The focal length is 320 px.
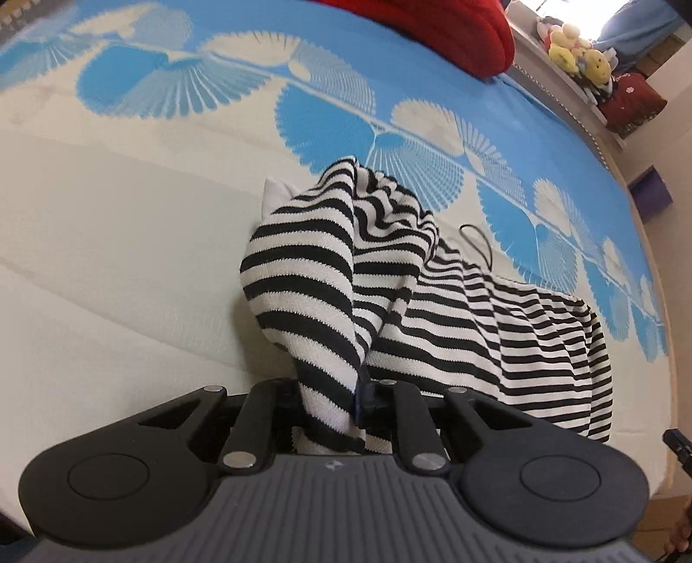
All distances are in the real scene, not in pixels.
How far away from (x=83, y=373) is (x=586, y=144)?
1.53 meters

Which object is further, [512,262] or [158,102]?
[512,262]

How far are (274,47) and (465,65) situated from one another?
0.52 metres

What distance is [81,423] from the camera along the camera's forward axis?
157 mm

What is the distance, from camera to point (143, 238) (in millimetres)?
223

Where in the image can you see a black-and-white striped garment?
(432, 303)

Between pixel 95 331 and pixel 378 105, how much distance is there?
0.44m

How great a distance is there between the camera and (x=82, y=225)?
20.2cm

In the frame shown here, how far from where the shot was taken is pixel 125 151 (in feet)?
0.78

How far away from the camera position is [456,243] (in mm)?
357

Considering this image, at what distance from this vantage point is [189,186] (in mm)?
254

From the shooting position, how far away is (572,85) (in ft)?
2.93

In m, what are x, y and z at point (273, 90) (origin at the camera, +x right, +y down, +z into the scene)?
(-0.079, -0.246, 0.339)

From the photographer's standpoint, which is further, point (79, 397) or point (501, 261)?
point (501, 261)

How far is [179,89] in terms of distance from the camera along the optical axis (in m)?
0.29

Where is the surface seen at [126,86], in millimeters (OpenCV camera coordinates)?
(-250, -239, 262)

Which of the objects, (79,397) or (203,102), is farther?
(203,102)

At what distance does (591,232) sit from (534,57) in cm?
87.1
